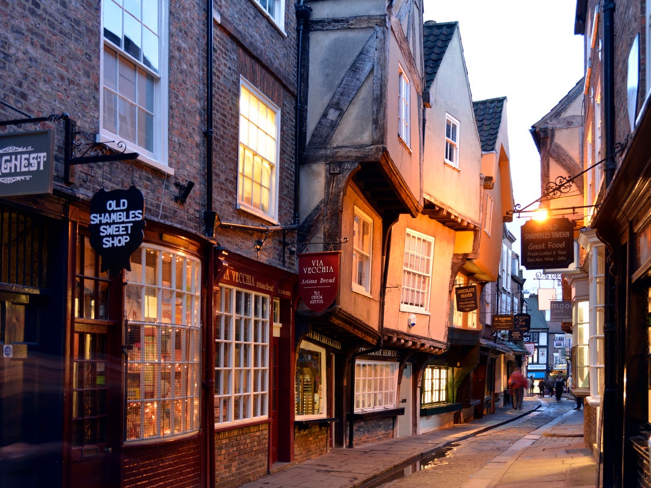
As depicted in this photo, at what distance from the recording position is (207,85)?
430 inches

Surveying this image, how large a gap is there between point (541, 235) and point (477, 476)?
14.3 ft

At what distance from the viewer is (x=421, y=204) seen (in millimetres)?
18254

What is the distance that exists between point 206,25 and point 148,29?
1486mm

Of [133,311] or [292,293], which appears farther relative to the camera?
[292,293]

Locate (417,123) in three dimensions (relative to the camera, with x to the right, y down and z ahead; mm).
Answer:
(2005, -2629, 17849)

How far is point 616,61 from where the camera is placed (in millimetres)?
11525

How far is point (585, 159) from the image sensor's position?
1814 centimetres

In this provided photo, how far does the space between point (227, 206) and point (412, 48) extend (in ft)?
25.4

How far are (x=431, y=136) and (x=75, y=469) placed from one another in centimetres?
1344

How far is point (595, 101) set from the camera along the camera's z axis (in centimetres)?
1465

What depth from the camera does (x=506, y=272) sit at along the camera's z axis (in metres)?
43.2

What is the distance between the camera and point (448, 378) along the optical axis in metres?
26.9

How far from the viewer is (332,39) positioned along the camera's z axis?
14203 millimetres

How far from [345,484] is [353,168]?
508 centimetres

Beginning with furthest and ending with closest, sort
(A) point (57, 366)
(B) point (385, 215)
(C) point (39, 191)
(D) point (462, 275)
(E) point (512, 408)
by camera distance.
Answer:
1. (E) point (512, 408)
2. (D) point (462, 275)
3. (B) point (385, 215)
4. (A) point (57, 366)
5. (C) point (39, 191)

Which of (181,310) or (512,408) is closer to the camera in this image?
(181,310)

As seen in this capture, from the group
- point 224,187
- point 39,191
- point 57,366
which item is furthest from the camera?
point 224,187

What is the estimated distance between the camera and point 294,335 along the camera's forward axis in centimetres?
1398

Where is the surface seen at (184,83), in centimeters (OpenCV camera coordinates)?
(-177, -202, 1031)

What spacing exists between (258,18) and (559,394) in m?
41.4

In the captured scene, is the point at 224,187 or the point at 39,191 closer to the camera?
the point at 39,191

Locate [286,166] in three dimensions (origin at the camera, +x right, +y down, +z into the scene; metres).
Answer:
(-0.65, -1.29, 13.61)
